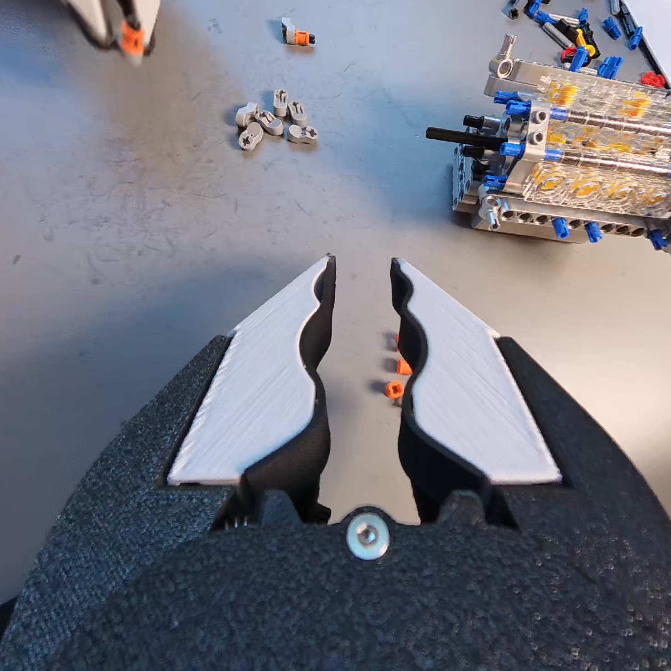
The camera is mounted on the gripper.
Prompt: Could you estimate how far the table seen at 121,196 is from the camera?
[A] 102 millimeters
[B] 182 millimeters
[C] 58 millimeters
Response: [B]

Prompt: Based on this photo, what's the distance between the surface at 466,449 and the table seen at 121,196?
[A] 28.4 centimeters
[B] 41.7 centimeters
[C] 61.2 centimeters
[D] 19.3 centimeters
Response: [D]

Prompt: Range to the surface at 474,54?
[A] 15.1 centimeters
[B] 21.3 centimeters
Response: [B]

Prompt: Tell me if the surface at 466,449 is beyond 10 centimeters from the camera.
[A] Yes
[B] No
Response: [B]

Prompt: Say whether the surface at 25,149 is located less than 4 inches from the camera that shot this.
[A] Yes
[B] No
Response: [B]

